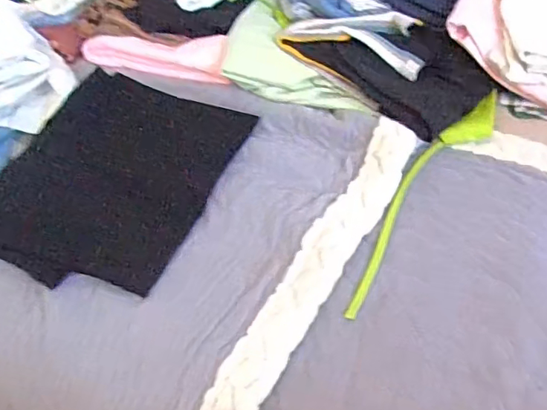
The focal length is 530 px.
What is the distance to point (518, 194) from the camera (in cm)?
52.7

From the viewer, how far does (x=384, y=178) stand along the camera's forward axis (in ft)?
1.763

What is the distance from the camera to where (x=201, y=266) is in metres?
0.502

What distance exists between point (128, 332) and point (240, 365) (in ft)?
0.344

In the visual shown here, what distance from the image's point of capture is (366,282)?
47.5 cm

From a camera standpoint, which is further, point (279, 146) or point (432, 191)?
point (279, 146)

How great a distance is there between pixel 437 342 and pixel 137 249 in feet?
0.942

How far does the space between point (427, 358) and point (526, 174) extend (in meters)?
0.240

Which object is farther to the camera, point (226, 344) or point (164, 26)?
point (164, 26)

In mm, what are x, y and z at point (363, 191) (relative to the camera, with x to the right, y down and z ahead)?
(92, -14, 538)

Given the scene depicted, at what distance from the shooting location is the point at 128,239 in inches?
20.77

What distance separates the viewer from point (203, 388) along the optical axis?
44.0cm

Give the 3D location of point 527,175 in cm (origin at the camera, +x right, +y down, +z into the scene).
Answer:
(26.8, -3.1, 54.5)

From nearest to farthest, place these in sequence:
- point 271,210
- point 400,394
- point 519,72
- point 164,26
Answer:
point 400,394, point 271,210, point 519,72, point 164,26

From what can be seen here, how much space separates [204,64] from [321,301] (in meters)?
0.390

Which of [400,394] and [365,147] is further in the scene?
[365,147]

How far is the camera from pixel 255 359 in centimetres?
43.7

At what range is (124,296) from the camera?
49.1cm

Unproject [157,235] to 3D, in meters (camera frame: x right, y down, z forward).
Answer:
(-0.113, 0.030, 0.529)

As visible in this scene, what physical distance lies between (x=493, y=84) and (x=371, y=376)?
39.7cm

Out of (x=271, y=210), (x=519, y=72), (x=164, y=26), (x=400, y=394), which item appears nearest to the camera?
(x=400, y=394)

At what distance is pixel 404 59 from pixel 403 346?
1.065ft

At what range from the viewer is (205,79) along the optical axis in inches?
27.07
